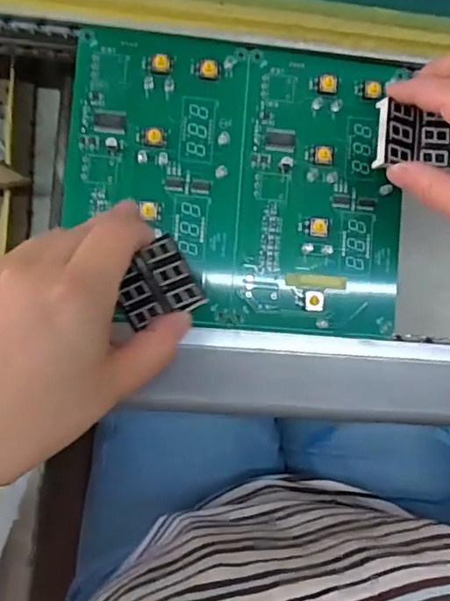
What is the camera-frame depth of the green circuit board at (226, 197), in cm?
32.5
